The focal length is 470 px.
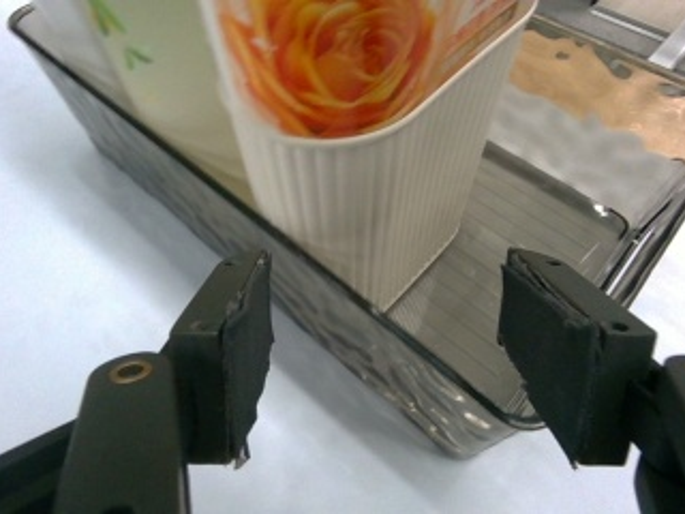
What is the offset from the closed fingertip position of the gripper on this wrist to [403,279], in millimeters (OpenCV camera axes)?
(17, 3, 88)

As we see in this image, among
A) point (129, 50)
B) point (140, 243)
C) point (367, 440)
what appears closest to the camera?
point (129, 50)

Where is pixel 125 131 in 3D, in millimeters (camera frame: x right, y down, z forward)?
(-87, -50, 187)

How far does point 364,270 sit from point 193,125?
0.248 ft

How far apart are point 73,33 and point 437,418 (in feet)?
0.655

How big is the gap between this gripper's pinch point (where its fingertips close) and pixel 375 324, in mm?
21

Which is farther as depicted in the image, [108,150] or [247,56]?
[108,150]

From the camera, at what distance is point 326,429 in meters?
0.185

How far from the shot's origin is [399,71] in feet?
0.305

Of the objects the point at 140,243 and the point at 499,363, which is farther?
the point at 140,243

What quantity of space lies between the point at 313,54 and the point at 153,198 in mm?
187

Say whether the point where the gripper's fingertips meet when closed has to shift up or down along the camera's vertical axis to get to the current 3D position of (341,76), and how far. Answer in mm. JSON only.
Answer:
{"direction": "up", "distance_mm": 41}

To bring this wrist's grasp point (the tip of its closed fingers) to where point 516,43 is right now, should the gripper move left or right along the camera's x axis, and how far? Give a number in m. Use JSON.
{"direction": "right", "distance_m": 0.042}

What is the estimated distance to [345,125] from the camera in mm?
99

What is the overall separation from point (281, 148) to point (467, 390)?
0.075 metres

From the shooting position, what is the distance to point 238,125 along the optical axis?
0.112 metres

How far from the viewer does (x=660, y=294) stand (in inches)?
8.32

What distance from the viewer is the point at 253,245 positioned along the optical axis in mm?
166

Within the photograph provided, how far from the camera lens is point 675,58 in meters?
1.186

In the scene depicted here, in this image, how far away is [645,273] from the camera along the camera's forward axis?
13.4 cm

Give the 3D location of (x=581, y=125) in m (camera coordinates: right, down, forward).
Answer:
(0.111, -0.062, 0.215)

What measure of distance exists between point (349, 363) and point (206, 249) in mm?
93

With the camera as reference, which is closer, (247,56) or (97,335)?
(247,56)

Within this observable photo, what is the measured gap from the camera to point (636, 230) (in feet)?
0.690

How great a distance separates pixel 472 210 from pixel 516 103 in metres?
0.058

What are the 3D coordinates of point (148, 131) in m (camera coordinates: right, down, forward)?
(-0.069, -0.045, 0.165)

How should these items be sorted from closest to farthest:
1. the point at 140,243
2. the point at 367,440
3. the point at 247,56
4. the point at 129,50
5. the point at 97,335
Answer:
1. the point at 247,56
2. the point at 129,50
3. the point at 367,440
4. the point at 97,335
5. the point at 140,243
